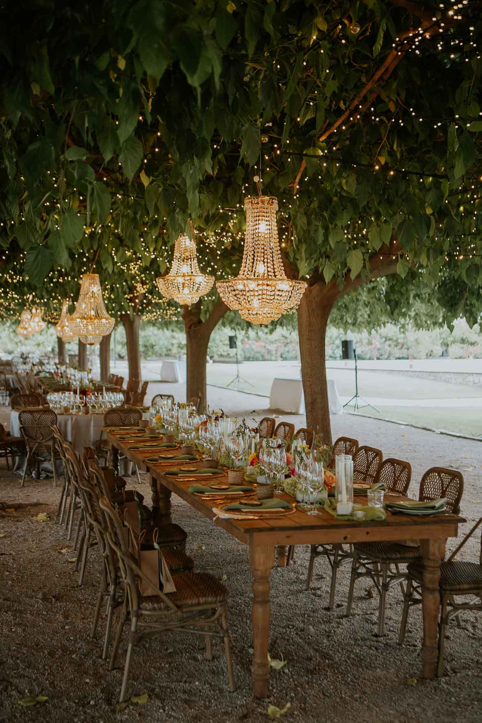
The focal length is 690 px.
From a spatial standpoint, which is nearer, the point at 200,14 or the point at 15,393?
the point at 200,14

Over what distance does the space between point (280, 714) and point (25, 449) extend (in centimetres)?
692

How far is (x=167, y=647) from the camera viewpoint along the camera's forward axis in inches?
163

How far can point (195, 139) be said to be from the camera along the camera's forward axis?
3.12 m

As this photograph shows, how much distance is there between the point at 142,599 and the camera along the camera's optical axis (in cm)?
361

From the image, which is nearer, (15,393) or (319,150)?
(319,150)

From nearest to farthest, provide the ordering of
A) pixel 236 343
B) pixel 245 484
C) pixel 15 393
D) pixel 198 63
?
1. pixel 198 63
2. pixel 245 484
3. pixel 15 393
4. pixel 236 343

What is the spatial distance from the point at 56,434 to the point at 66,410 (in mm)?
3718

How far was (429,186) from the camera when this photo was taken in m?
5.01

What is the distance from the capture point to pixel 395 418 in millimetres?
16672

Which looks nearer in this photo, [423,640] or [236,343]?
[423,640]

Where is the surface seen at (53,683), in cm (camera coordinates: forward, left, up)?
(368, 101, -173)

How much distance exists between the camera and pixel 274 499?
13.5 ft

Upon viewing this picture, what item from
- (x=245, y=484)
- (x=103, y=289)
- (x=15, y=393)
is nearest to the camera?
(x=245, y=484)

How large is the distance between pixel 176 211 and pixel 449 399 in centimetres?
1919

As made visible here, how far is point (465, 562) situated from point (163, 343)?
38732 mm

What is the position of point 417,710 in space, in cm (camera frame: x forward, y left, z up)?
(338, -87, -172)

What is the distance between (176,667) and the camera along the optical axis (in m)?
3.87

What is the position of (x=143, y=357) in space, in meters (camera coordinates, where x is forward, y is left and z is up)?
(43.94, 6.27, 0.26)

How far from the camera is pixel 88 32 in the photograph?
2031 mm

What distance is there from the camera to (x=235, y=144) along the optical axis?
5844mm

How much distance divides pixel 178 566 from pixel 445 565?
63.5 inches

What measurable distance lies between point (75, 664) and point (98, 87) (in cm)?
320
